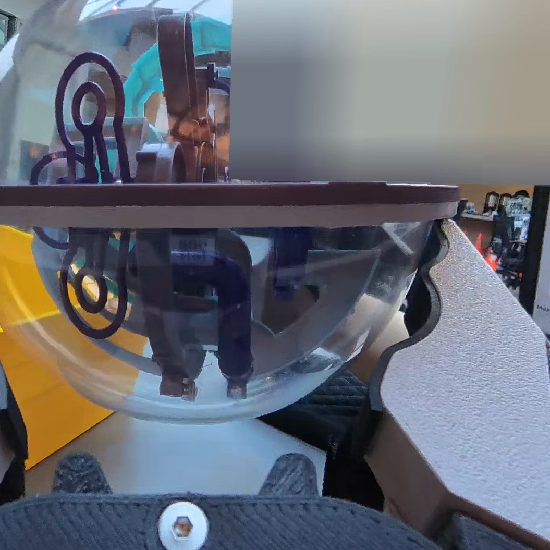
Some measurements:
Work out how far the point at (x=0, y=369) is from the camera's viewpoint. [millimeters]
68 millimeters
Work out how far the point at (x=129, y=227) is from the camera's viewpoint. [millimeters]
76 millimeters
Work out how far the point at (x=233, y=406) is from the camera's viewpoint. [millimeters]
113 millimeters
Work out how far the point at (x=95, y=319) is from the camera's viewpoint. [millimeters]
94 millimeters
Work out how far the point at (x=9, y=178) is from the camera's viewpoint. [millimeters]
93 millimeters
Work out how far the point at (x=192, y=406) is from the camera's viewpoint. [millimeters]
110 millimeters
